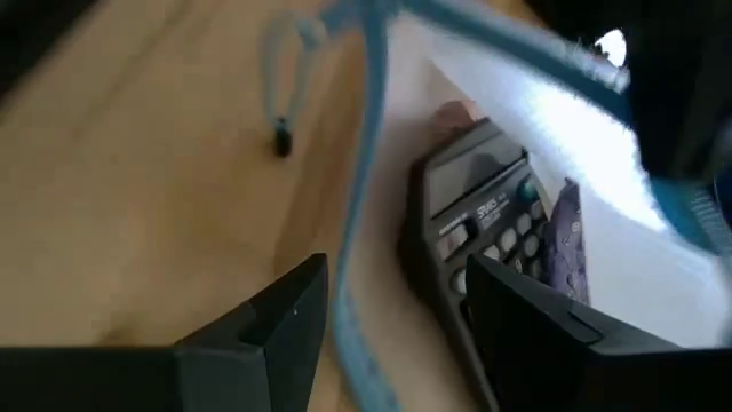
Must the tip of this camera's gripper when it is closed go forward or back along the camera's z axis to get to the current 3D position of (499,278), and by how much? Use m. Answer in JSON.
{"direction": "back", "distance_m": 0.023}

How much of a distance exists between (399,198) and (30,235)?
150mm

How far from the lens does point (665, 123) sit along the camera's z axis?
0.307ft

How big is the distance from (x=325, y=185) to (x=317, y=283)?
0.312ft

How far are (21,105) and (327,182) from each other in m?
0.112

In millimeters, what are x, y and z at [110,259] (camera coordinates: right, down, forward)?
(-82, 16, 118)

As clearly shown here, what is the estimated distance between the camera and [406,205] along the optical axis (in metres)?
0.197

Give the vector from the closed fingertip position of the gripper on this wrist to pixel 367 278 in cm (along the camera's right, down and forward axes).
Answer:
(-0.9, 1.4, 6.4)

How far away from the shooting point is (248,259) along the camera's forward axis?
144mm

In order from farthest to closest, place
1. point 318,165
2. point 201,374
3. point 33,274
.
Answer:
point 318,165 → point 33,274 → point 201,374

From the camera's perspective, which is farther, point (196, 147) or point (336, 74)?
point (336, 74)

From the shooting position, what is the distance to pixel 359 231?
179 millimetres

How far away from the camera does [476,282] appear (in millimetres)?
98

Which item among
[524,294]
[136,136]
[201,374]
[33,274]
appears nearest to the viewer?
[201,374]

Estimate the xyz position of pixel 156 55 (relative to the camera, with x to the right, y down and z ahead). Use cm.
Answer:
(-8.4, -6.1, 14.8)

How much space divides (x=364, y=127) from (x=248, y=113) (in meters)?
0.064

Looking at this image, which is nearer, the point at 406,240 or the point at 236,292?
the point at 236,292

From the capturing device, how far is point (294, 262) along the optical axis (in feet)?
0.507

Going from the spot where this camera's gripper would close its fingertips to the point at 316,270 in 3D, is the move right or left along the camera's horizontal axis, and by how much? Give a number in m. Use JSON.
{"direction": "left", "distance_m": 0.022}

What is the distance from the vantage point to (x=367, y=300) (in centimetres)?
16.9

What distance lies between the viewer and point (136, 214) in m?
0.126

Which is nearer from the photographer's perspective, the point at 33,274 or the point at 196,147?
the point at 33,274

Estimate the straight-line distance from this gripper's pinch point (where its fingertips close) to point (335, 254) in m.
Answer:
0.063

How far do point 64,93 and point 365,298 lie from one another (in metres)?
0.137

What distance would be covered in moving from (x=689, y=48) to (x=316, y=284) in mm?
101

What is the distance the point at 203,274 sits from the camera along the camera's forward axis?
13.3cm

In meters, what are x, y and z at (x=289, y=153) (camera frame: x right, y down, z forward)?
(-0.034, -0.025, 0.170)
